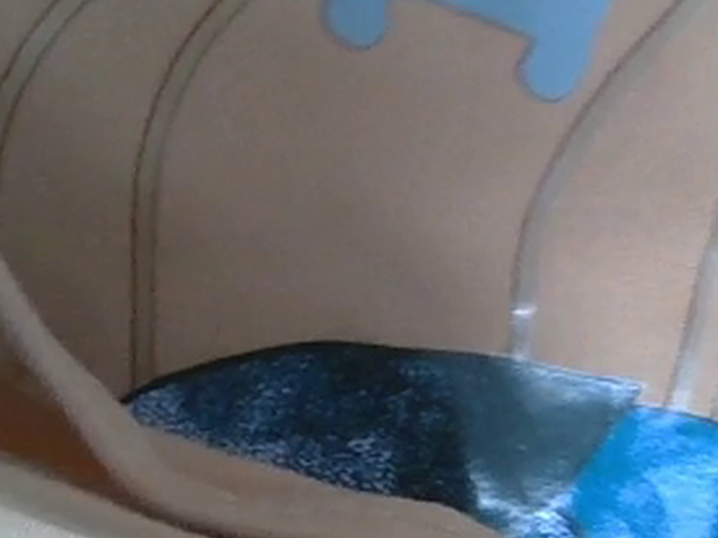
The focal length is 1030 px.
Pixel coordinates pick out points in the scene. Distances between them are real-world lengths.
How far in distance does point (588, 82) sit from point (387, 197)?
2.5cm

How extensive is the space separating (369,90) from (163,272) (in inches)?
1.15

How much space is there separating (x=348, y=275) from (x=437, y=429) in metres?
0.02

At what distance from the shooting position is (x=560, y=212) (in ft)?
0.37

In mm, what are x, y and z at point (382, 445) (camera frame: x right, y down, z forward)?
(3, 21, 124)

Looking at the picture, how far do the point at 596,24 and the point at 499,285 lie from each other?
0.102ft

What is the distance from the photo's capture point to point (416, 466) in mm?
125

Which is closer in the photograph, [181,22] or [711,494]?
[181,22]

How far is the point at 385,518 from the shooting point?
0.10m

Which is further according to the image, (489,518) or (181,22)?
(489,518)

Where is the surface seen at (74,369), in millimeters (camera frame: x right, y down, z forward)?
(-28, 10, 108)

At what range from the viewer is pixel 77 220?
109 mm

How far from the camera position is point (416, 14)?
0.337 ft

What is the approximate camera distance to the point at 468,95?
107 millimetres

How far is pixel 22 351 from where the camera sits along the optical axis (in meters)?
0.11

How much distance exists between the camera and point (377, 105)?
0.11 meters

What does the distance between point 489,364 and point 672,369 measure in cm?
2.3

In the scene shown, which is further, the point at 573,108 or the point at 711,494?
the point at 711,494

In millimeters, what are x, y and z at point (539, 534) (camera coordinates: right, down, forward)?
(24, 35, 131)

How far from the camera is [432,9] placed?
0.10 m
